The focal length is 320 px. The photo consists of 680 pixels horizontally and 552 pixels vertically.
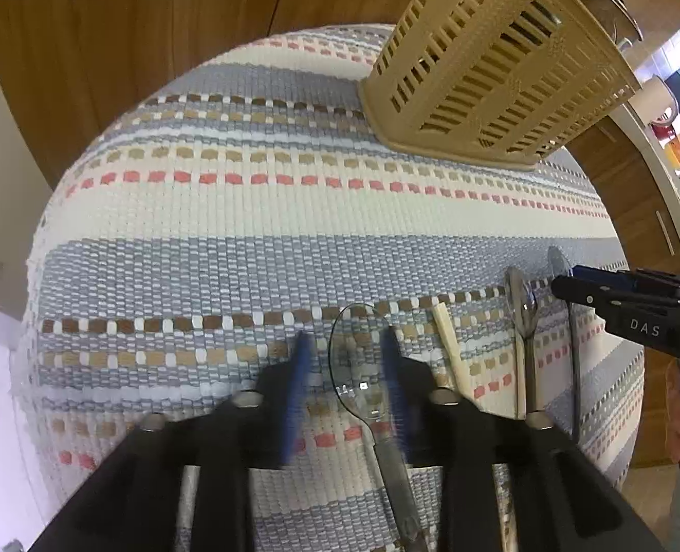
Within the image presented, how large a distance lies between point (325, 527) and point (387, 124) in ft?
0.723

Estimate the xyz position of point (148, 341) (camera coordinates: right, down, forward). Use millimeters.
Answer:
(-78, 27, 109)

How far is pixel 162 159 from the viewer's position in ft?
0.432

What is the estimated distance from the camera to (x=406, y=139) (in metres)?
0.180

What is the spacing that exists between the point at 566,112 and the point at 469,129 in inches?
3.26

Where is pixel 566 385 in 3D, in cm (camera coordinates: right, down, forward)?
(17.3, 8.7, 18.8)

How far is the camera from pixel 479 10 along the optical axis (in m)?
0.093

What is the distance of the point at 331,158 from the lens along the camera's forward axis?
0.168m

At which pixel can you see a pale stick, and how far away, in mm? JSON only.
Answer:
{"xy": [449, 347], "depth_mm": 152}

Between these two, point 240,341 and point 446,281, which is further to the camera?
point 446,281

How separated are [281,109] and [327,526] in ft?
0.726

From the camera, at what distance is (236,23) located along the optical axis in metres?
0.257

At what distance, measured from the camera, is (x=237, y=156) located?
148mm

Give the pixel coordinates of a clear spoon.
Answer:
[363,374]

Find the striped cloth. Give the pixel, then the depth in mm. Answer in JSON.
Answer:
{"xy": [254, 208], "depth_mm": 144}

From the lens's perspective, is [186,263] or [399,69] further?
[399,69]

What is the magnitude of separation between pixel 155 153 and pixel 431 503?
0.747 feet

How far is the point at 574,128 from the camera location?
0.187 metres

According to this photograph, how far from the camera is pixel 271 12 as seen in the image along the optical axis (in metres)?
0.254

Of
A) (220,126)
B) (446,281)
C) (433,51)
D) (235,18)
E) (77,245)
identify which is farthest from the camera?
(235,18)
